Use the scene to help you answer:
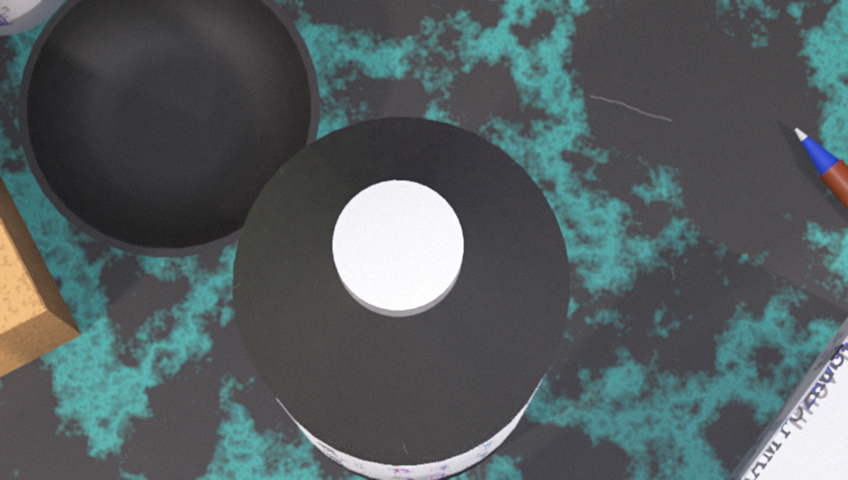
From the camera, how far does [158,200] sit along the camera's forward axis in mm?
921

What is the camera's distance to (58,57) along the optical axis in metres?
0.915

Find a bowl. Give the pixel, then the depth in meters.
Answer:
(165, 117), 0.925 meters

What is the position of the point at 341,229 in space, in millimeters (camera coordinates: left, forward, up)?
(19, 610, 2)

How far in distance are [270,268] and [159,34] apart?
27.7cm

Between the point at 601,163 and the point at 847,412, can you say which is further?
the point at 601,163

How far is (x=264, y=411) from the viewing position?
0.916 m

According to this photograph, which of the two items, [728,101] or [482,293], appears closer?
[482,293]

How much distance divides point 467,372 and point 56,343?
28.5cm

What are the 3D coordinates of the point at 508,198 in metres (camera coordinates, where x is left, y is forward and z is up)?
(-0.021, 0.671, 0.011)

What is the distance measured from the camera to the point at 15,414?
0.916 meters

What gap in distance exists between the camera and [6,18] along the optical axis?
90.8 centimetres

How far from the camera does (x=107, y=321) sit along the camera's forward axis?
0.920 m

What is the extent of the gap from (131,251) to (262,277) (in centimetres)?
23.0

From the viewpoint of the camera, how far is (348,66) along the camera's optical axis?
3.057ft

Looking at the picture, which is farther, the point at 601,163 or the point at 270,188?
the point at 601,163

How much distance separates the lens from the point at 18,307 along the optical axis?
835mm

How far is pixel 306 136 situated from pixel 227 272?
0.188 ft
